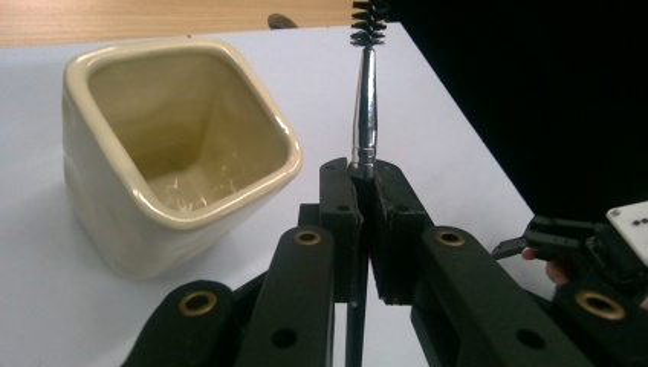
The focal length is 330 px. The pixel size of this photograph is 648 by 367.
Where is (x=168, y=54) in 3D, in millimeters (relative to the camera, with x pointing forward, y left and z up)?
(148, 70, 58)

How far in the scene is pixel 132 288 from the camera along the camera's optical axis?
19.7cm

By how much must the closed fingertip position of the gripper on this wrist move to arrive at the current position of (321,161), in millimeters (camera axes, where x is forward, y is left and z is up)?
(217, 12, 24)

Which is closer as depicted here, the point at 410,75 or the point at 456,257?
the point at 456,257

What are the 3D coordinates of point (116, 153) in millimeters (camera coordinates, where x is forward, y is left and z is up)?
(118, 74, 11)

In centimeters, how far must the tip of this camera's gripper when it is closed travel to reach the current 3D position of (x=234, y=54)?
10.4

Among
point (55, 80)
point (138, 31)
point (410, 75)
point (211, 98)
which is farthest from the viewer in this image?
point (410, 75)

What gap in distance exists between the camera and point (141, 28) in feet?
0.98

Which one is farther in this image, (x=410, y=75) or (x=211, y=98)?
(x=410, y=75)

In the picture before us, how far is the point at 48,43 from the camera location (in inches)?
9.71

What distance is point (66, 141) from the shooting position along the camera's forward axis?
0.14 metres

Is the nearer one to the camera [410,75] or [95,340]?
[95,340]

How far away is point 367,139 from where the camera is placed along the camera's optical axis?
0.10 m

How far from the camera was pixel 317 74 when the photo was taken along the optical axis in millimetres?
380

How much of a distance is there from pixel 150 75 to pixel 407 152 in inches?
12.84

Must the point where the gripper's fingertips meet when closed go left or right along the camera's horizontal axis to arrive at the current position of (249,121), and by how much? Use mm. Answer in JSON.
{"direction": "left", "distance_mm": 50}

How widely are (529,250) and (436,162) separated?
6.05 inches

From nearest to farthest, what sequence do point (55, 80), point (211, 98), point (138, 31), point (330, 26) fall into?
point (211, 98) → point (55, 80) → point (138, 31) → point (330, 26)

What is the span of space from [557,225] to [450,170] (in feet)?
0.48

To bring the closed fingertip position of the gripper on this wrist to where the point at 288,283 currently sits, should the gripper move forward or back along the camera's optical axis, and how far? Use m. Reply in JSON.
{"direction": "back", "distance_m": 0.052}

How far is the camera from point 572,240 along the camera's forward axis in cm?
34.5

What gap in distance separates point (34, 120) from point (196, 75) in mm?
119

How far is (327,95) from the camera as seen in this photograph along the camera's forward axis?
37.6cm

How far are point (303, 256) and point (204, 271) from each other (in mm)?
180

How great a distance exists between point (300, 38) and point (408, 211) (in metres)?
0.36

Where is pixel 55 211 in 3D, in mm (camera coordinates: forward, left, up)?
(191, 156, -16)

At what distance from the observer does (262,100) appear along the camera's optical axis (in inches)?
6.65
